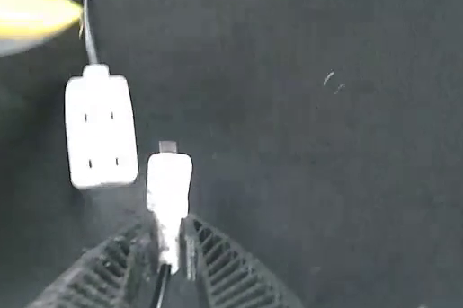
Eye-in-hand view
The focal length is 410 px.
Question: How long is the outlet block at (101,131), measured along its longest visible side? Tell me briefly.
Answer: About 6.0 cm, I think.

Question: Teleop here, how wide is the outlet block at (101,131) so I can set the jaws? Answer in a sentence.
Answer: I'd say 3.0 cm.

Question: Which one is less deep in the scene, the white two-prong plug at (167,182) or the outlet block at (101,131)? Answer in a sentence.
Answer: I'd say the white two-prong plug.

